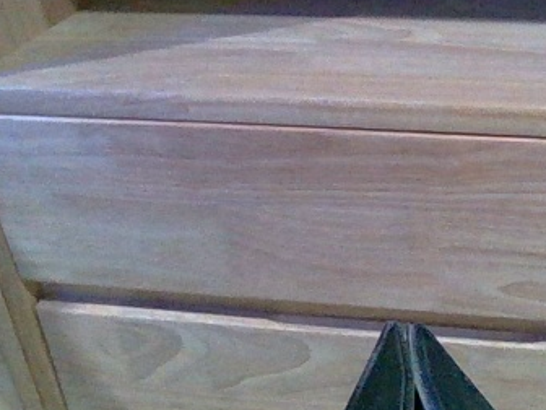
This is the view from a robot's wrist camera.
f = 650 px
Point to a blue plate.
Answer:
Not found.
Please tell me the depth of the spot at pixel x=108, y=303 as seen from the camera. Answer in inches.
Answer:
19.8
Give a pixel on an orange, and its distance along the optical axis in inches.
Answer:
Not in frame.
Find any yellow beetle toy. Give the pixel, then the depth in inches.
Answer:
Not found.
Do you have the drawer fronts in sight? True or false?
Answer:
True.
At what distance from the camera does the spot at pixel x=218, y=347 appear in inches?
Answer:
19.4
